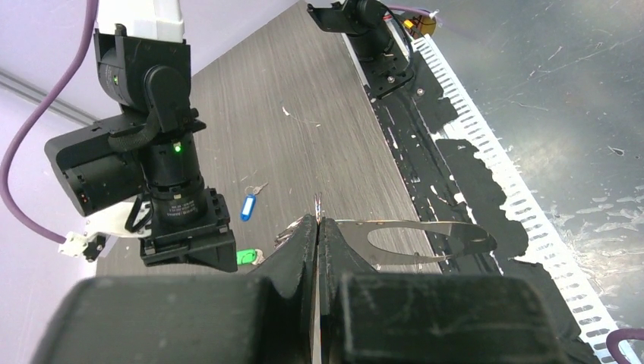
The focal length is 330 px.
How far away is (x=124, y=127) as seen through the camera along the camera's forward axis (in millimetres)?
287

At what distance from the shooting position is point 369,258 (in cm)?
44.1

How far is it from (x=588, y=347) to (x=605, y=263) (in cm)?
8.3

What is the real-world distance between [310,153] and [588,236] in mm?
385

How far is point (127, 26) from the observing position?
25.8cm

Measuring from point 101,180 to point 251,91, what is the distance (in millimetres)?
465

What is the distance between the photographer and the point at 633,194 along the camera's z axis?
0.331 metres

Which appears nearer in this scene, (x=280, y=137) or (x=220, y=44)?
(x=280, y=137)

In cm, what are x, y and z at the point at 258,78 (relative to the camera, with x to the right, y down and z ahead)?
(-13.6, -22.7, 70.5)

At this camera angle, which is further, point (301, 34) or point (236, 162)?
point (301, 34)

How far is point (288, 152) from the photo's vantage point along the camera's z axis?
0.584 m

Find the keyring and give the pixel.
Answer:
[248,207]

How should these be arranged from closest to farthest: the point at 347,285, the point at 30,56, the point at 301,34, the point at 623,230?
the point at 347,285 → the point at 623,230 → the point at 301,34 → the point at 30,56

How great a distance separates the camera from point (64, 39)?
28.48 inches

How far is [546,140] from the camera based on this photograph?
388 mm

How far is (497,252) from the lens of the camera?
37.1 centimetres

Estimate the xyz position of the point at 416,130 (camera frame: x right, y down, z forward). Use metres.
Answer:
(0.139, -0.079, 0.480)

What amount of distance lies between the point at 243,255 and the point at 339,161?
0.222 metres
